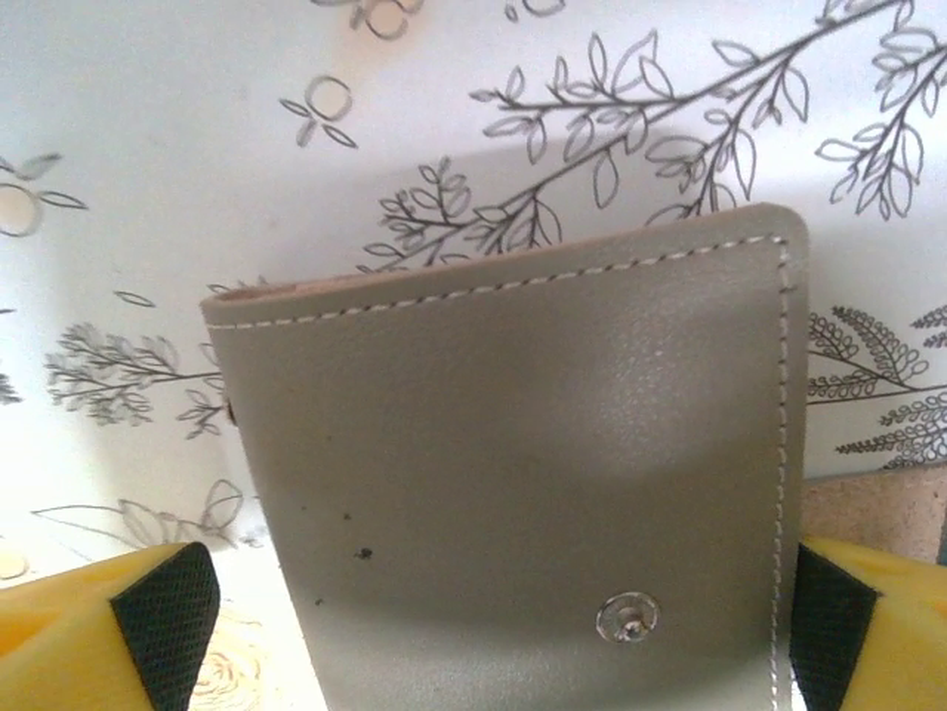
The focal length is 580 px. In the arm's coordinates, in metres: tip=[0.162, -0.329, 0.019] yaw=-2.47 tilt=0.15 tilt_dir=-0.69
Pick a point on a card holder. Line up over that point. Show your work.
Card holder: pixel (503, 445)
Going straight down, the gripper lands at: (489, 567)
Error right in the picture ~ 0.002 m
Error up in the picture ~ 0.029 m
Picture right, in the arm's axes = (cos(yaw), sin(yaw)) = (cos(-2.47), sin(-2.47)) = (-0.783, -0.622)
Picture up, in the arm's axes = (-sin(yaw), cos(yaw)) = (0.622, -0.783)
Move = error right * picture right + error up * picture up = 0.002 * (-0.783, -0.622) + 0.029 * (0.622, -0.783) = (0.016, -0.024) m
New position = tip + move = (0.162, -0.329) + (0.016, -0.024) = (0.178, -0.353) m
Distance to move = sqrt(0.016**2 + (-0.024)**2) = 0.029 m
Lined up already (within 0.02 m)? 0.029 >= 0.02, so no
